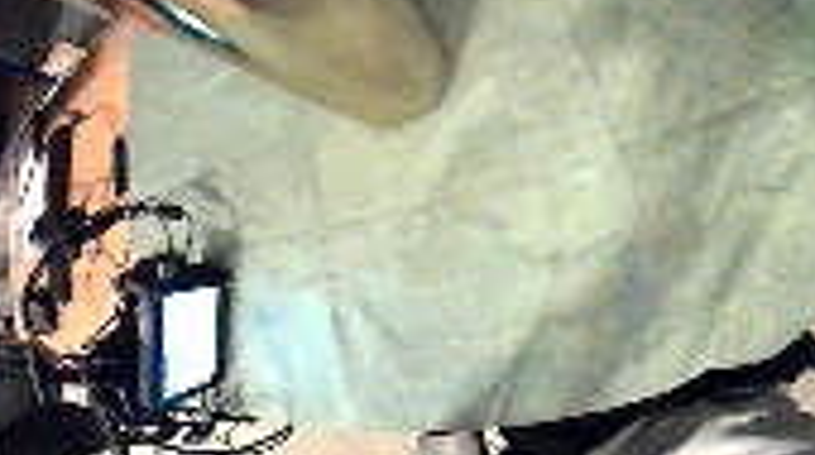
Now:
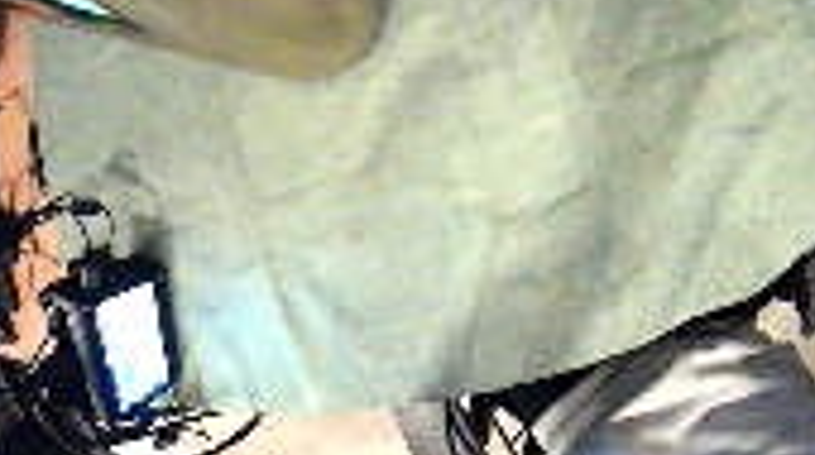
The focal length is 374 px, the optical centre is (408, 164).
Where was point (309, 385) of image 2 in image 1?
[345, 399]
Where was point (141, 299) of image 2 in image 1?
[205, 299]
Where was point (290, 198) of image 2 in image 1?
[355, 226]
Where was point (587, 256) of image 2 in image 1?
[617, 299]
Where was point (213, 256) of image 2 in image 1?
[278, 271]
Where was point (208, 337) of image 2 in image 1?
[259, 344]
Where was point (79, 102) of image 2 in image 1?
[170, 121]
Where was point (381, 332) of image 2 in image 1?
[421, 356]
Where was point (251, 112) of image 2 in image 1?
[328, 147]
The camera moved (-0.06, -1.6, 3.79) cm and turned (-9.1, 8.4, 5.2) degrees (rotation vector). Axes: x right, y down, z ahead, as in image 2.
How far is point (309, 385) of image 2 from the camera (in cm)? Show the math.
In image 1: (345, 399)
Lens distortion: too large to triangulate
Depth by eye ≈ 27.4 cm
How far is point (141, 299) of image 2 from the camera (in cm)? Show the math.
In image 1: (205, 299)
Lens distortion: too large to triangulate
Depth by eye ≈ 25.7 cm
